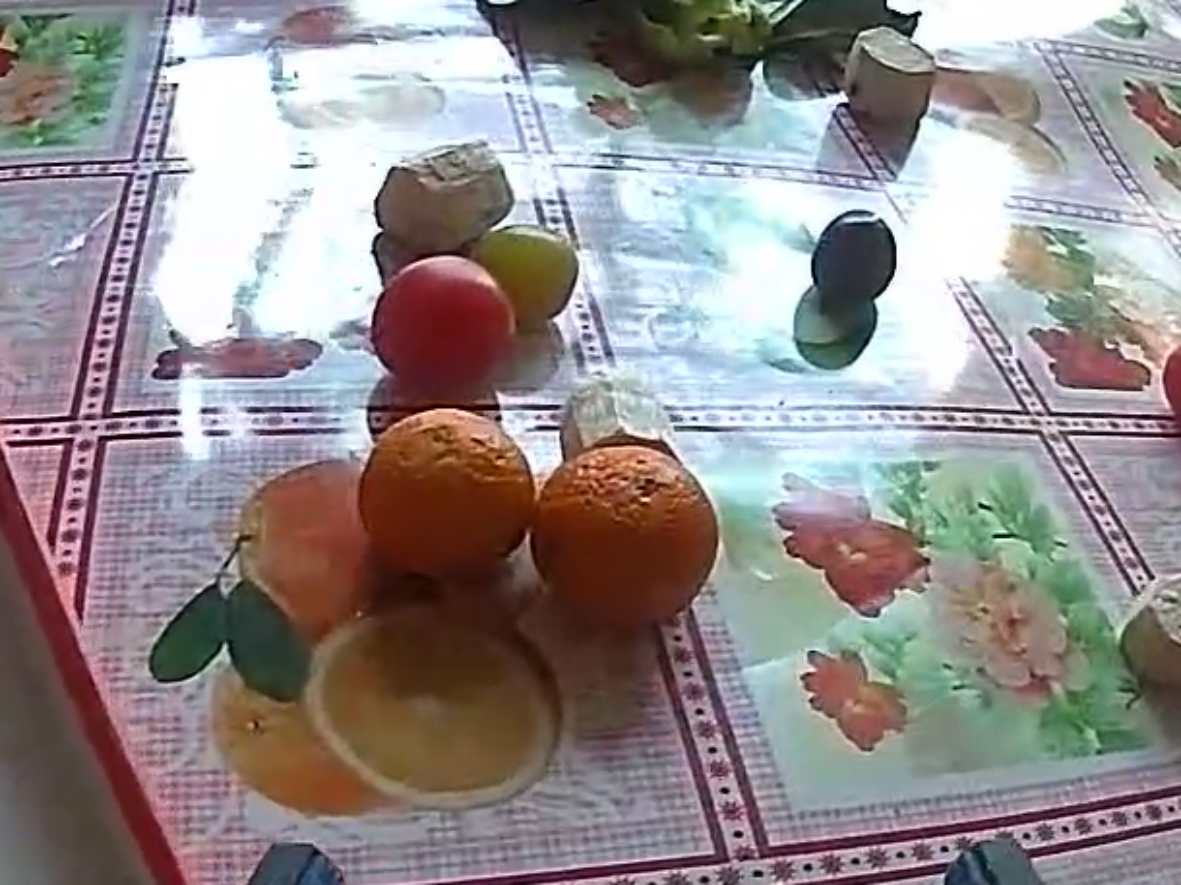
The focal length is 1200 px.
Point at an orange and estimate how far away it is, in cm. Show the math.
Pixel: (620, 539)
Endpoints: (531, 535), (719, 535)
Span in the image = 719 - 531 = 188 px
Physical span ≈ 3.6 cm
Depth = focal length × physical span / span in the image = 1200 × 3.6 / 188 = 23.0 cm
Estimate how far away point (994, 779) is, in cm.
22.9
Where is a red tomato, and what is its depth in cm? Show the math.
Pixel: (436, 330)
Endpoints: (372, 325), (514, 325)
Span in the image = 514 - 372 = 142 px
Physical span ≈ 3.3 cm
Depth = focal length × physical span / span in the image = 1200 × 3.3 / 142 = 27.9 cm
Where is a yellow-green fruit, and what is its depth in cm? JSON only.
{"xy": [533, 268], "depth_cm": 29.1}
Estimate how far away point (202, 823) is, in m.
0.19
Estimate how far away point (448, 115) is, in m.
0.37
